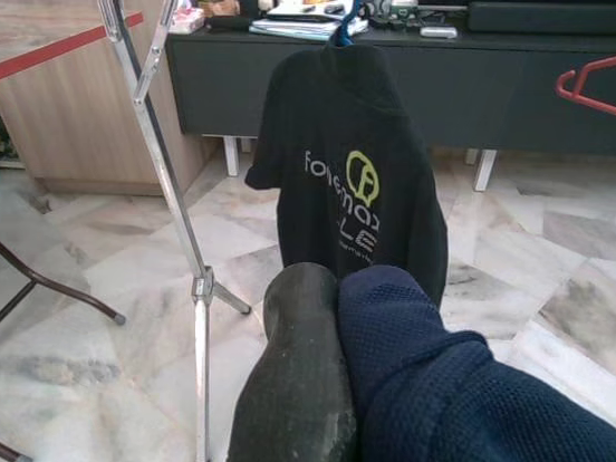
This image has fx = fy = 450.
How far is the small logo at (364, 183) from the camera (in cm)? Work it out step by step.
Physical span ≈ 6.3 cm
Opposite edges: (349, 153), (373, 200)
Span in the image = √((373 - 349)² + (200 - 153)²) = 53 px
Depth = focal length × physical span / span in the image = 450 × 6.3 / 53 = 53.5 cm
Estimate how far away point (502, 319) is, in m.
1.163
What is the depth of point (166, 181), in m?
0.641
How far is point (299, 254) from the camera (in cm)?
76.0
